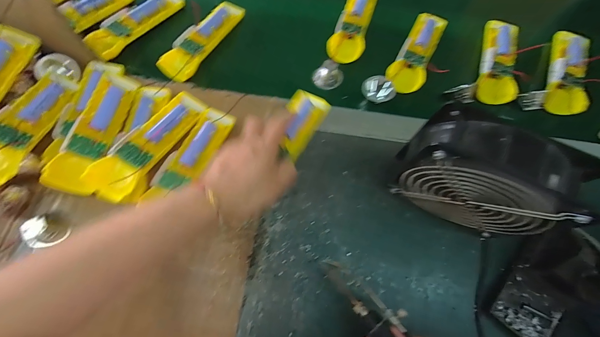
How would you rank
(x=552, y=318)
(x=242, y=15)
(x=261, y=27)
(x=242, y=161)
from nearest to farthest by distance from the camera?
(x=242, y=161), (x=552, y=318), (x=242, y=15), (x=261, y=27)

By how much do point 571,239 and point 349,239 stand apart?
225 mm

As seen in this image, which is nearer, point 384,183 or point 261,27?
point 384,183

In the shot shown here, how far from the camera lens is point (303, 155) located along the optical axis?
1.263 ft

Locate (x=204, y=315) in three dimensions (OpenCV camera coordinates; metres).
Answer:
(-0.107, 0.166, 0.311)

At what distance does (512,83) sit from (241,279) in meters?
0.438

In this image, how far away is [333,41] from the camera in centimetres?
41.2

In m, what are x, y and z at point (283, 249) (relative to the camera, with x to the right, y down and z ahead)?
(-0.020, 0.101, 0.344)

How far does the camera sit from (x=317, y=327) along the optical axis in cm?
31.2

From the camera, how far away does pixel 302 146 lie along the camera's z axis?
1.110ft

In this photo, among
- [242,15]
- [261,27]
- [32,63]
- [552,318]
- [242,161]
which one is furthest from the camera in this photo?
[261,27]

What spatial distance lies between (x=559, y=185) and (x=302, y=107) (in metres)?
0.263

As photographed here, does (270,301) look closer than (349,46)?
Yes

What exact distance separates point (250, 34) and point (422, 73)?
0.383 m

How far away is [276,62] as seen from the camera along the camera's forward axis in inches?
24.30

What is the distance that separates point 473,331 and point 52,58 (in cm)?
61.8

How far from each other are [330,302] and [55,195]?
0.362 m

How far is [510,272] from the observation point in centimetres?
32.5

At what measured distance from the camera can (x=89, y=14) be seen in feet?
1.427

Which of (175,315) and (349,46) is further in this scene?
(349,46)

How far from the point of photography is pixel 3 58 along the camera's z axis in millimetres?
320

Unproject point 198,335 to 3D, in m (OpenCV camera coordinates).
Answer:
(-0.112, 0.184, 0.305)

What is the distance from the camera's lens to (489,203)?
26.9 cm
